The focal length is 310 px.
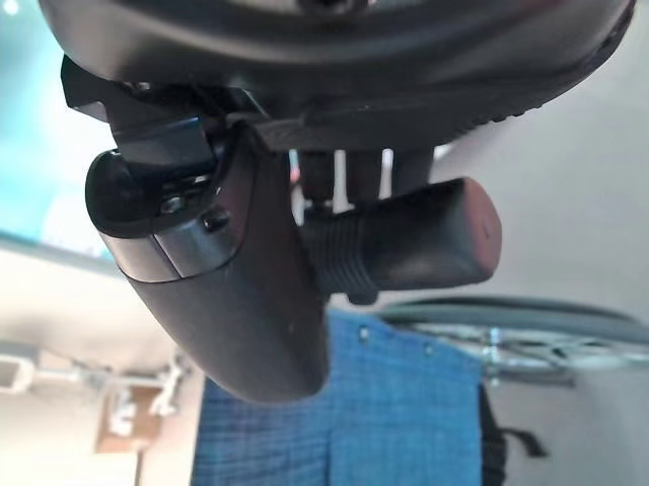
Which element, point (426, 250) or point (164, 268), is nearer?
point (164, 268)

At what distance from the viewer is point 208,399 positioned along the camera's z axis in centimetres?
17.6

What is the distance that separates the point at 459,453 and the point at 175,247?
15.83 inches

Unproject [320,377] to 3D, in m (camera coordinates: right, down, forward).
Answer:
(-0.001, 0.040, 0.097)

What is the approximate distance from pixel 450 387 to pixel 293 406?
0.778 ft

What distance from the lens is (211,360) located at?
3.12 inches

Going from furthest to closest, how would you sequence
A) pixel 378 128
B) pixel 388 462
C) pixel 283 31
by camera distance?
1. pixel 388 462
2. pixel 378 128
3. pixel 283 31

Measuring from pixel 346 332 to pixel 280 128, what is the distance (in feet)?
0.761

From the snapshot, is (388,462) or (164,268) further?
(388,462)

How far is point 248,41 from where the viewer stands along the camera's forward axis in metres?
0.042

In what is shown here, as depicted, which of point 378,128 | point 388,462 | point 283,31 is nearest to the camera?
point 283,31

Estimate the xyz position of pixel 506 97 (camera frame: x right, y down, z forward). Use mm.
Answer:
(33, -28, 55)

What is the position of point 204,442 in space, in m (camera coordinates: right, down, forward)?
(-0.066, 0.105, 0.168)

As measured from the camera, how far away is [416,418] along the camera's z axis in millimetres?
304

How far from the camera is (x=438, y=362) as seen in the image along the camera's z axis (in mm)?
364

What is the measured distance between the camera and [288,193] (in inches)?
3.00

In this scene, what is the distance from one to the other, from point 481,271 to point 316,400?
183mm

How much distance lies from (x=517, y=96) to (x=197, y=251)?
0.064 meters

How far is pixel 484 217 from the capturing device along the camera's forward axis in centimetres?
9.0

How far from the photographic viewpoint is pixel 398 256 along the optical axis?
8.9 centimetres

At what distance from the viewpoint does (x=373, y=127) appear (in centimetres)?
6.4

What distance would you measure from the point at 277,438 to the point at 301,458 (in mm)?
25

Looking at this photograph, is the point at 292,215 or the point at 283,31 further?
the point at 292,215
